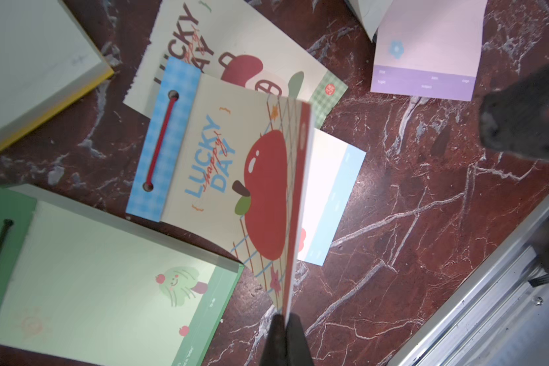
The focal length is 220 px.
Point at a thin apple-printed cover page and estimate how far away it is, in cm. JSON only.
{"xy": [218, 35], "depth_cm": 14.7}
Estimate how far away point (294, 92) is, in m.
0.163
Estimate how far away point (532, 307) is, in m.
0.254
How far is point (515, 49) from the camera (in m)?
0.199
